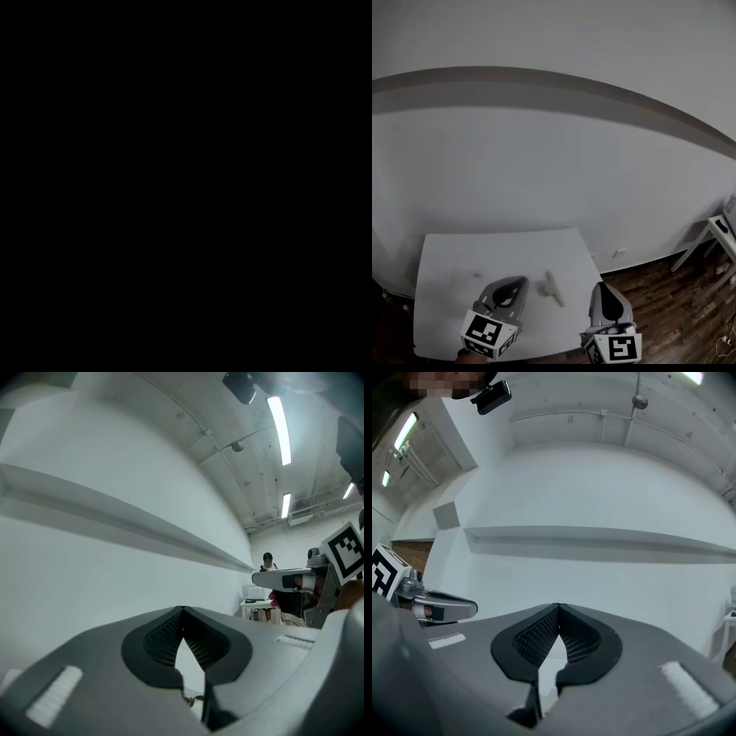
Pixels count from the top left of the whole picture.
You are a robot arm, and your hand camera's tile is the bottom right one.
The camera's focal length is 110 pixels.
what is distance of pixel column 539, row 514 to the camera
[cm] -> approx. 60.1 centimetres
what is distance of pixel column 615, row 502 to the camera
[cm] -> approx. 57.2 centimetres
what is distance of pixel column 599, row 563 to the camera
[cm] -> approx. 62.3 centimetres
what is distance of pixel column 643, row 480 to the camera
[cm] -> approx. 62.6 centimetres
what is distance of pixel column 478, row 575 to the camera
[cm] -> approx. 71.9 centimetres
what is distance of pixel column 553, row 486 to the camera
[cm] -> approx. 67.2 centimetres
